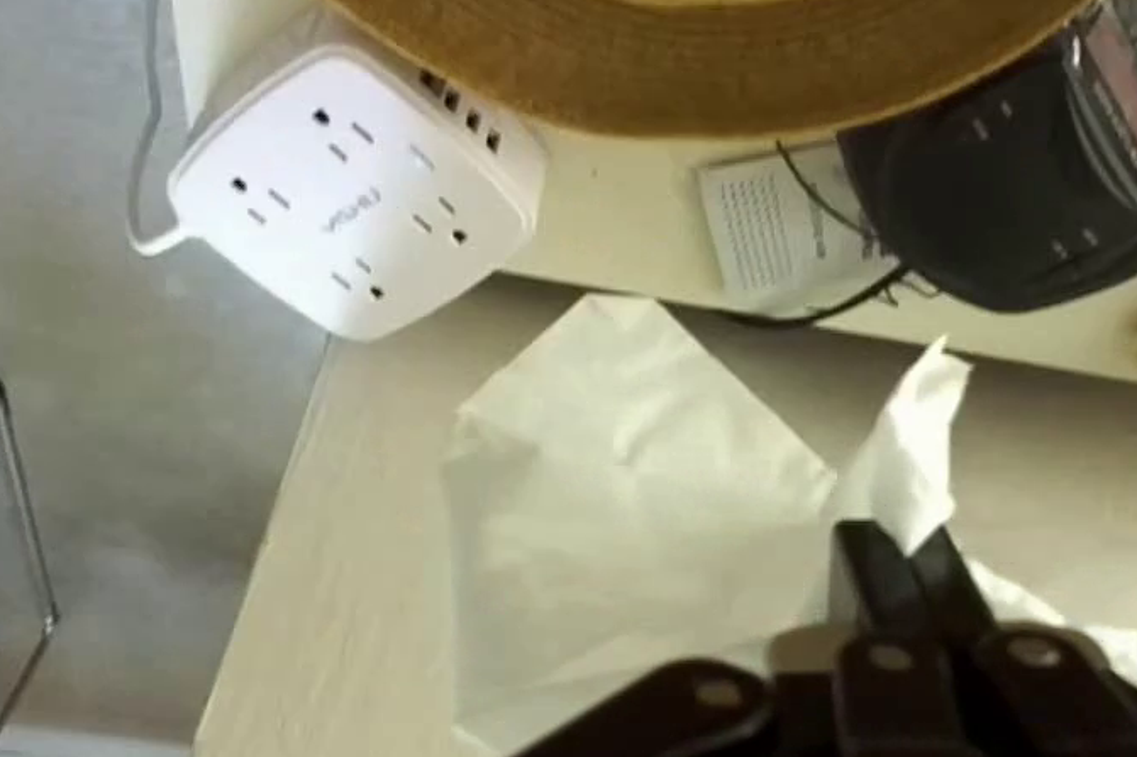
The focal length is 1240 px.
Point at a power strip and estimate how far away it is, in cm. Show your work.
Pixel: (354, 185)
Edge pixels: (212, 116), (487, 277)
Apparent span = sqrt((487 - 212)**2 + (277 - 116)**2) = 319 px
Real span ~ 10.6 cm
Distance from the camera = focal length * real span / apparent span = 1240 * 10.6 / 319 = 41.2 cm
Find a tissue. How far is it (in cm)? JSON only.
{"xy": [636, 522], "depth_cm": 17.5}
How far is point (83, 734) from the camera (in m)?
2.141
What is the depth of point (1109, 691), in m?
0.121
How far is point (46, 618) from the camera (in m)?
1.914
